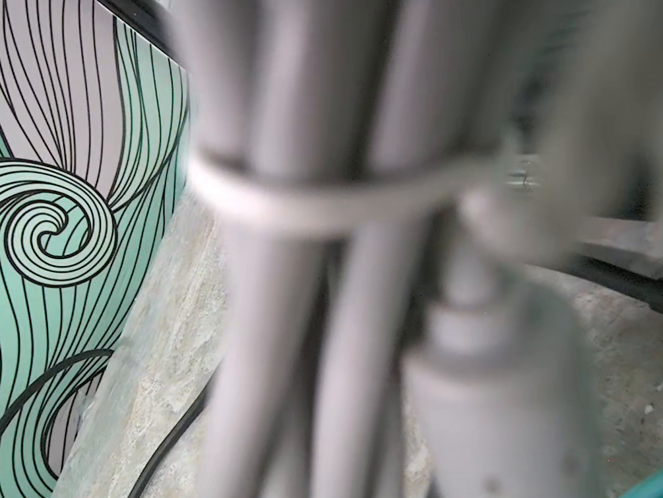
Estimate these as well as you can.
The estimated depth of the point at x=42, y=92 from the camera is 19.9 in.
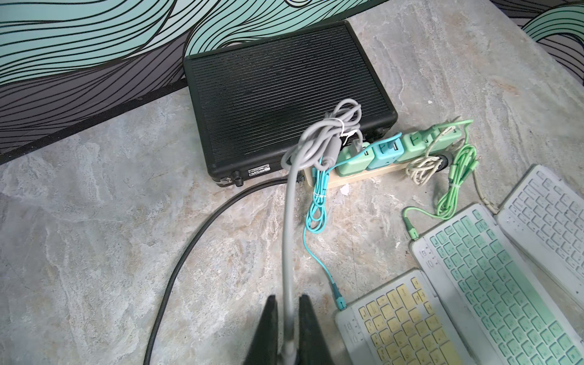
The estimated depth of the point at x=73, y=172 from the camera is 13.2 in.
